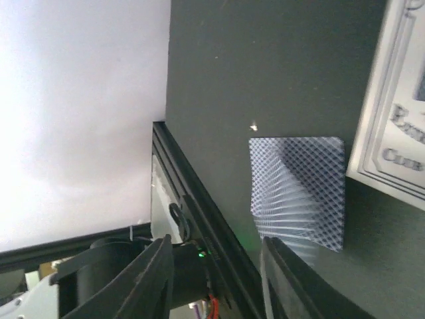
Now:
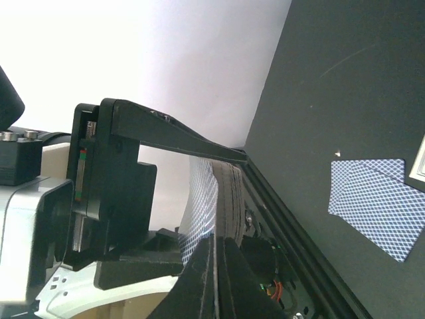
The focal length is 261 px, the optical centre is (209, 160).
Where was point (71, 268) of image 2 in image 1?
out of view
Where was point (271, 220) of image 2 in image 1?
[199, 216]
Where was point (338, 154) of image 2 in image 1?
[254, 128]
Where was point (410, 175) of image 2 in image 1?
[349, 173]
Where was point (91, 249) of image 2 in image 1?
out of view
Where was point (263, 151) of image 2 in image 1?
[182, 125]
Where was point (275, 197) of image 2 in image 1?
[199, 184]
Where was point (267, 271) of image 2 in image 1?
[196, 288]
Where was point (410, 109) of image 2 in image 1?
[340, 43]
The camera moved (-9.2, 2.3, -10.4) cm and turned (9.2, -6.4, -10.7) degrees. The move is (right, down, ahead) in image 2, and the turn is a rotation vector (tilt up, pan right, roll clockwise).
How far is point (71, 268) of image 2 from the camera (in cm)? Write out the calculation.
Match in image 1: out of view, so can't triangulate
Depth ≈ 15.6 cm
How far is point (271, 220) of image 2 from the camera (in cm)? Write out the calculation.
Match in image 1: (199, 216)
Lens distortion: small
With the camera's turn undone = (199, 216) rotated by (-9.2, 6.4, 10.7) degrees = (214, 261)
Shift in x = 214 − 271 = -57 px
Pixels from centre = 214 − 209 = 5 px
Depth = (focal length × move right − pixels from centre × move ahead) / shift = (261 × (-9.2) − 5 × (-10.4)) / (-57) = (-2401.2 − (-52)) / (-57) = -2349.2 / (-57) = 41.2 cm
